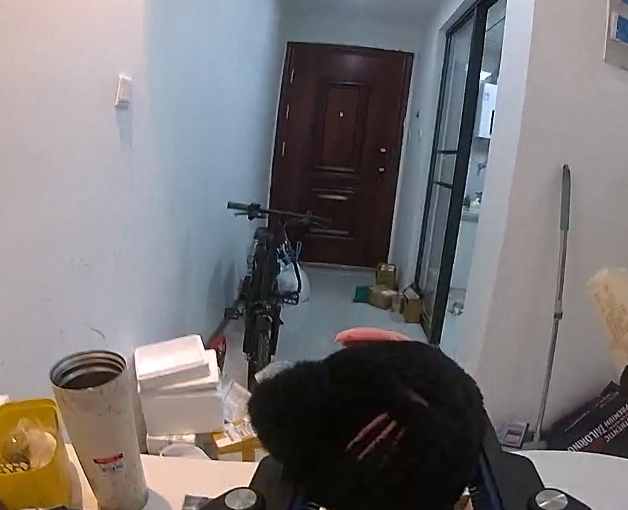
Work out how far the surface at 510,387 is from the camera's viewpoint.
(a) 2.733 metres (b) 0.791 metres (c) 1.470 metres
c
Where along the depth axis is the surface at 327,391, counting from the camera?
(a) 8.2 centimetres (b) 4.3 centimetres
a
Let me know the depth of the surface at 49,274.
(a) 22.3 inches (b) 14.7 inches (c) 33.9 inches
c
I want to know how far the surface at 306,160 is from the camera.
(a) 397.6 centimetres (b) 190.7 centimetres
a
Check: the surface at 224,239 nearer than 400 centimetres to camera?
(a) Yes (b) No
a
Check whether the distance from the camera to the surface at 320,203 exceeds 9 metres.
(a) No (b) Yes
a
